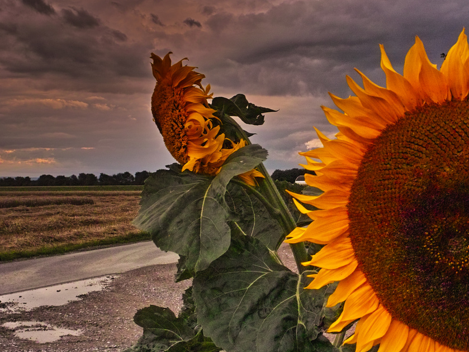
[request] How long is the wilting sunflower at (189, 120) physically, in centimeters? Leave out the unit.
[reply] 24
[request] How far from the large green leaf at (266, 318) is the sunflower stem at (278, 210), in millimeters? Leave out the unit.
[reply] 203
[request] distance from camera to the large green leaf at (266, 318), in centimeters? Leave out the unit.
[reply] 86
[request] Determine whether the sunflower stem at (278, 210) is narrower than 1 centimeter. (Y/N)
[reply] N
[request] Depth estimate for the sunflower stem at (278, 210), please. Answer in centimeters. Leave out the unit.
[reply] 103
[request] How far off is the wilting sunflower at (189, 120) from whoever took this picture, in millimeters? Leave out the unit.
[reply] 1031
